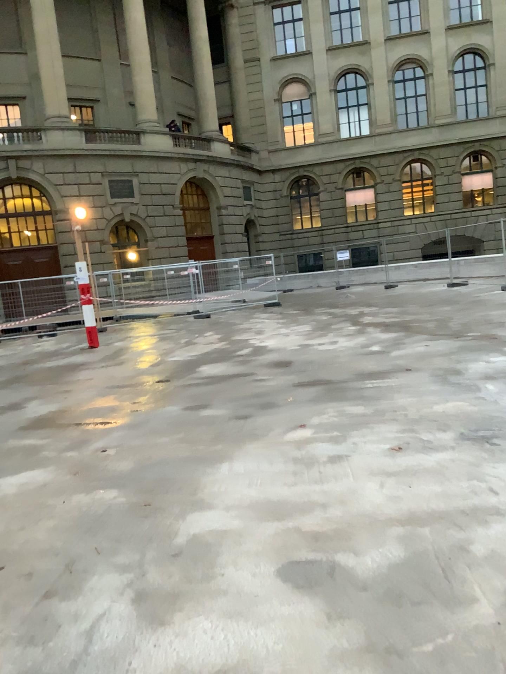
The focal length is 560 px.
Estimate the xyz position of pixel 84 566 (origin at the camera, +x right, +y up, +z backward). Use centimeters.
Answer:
(-76, -107, -255)

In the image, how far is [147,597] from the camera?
2.25m

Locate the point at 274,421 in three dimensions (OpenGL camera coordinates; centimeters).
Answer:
(19, -77, -471)

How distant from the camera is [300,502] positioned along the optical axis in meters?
2.98

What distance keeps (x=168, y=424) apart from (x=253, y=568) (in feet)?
8.75

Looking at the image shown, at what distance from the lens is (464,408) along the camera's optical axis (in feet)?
14.7

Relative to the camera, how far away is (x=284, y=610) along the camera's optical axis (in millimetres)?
2070

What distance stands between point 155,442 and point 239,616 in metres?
2.45

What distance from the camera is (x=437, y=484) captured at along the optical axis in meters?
3.02

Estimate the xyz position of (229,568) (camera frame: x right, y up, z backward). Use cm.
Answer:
(-10, -102, -239)

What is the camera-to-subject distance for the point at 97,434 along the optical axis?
190 inches

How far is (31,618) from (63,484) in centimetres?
148

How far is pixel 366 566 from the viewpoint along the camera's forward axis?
2.30 meters

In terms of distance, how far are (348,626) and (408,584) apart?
0.34 meters

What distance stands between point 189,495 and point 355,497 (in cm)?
95

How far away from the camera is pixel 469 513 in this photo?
2646 millimetres

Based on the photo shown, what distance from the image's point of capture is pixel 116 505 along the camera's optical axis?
3.19 metres
